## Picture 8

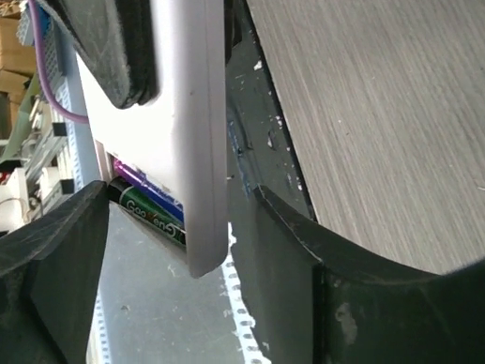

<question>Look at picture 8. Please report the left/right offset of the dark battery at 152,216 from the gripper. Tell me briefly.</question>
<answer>About 0.8 centimeters left, I think.</answer>
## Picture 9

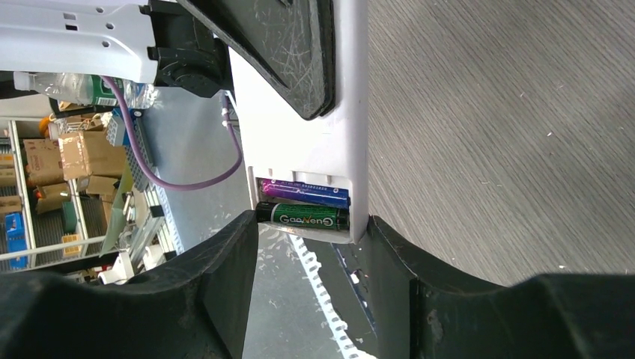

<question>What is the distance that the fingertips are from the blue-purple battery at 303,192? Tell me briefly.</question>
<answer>It's 1.8 centimeters.</answer>
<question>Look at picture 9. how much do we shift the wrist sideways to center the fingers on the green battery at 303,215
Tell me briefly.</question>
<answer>That's 0.4 centimeters left.</answer>
